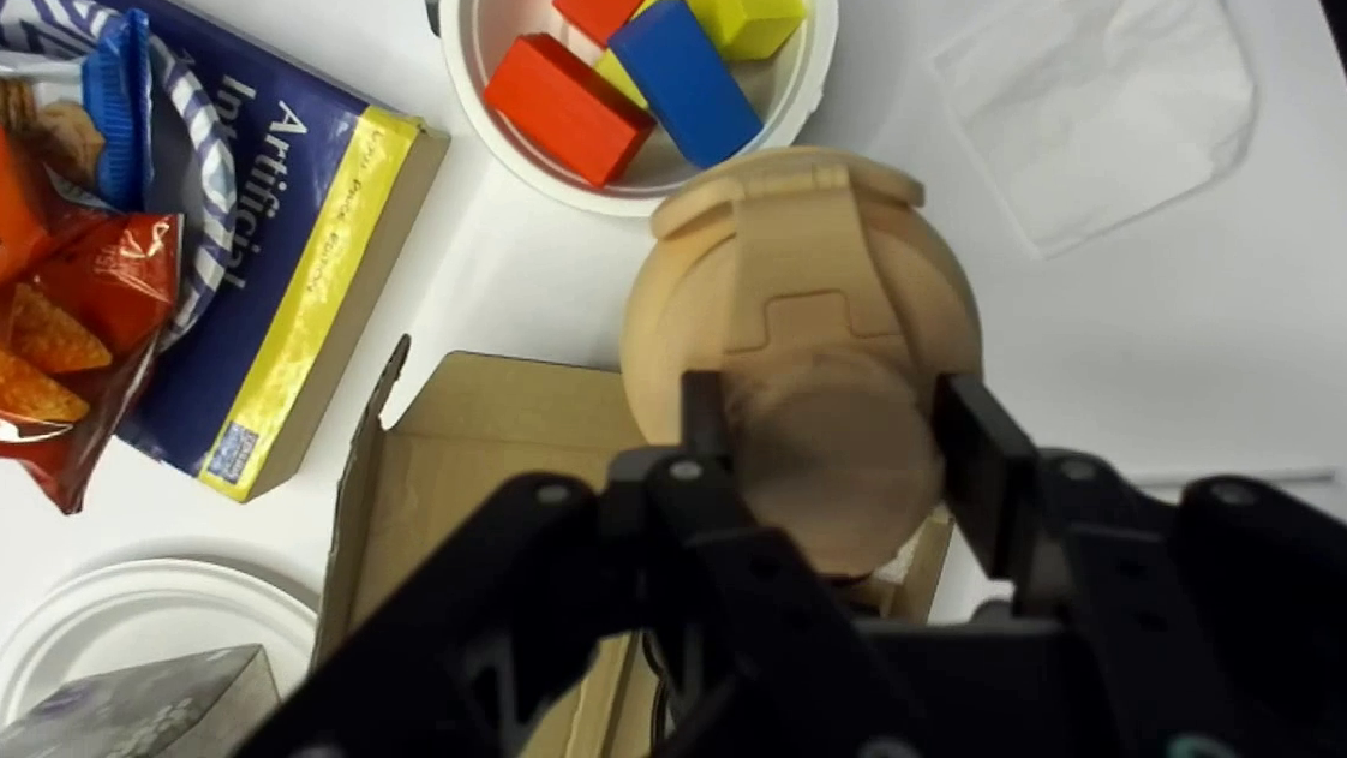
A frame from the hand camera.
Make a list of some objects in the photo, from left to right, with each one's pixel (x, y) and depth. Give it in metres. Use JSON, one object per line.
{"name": "cardboard box", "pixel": [478, 423], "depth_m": 0.334}
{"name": "red wooden block", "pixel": [554, 97], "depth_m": 0.338}

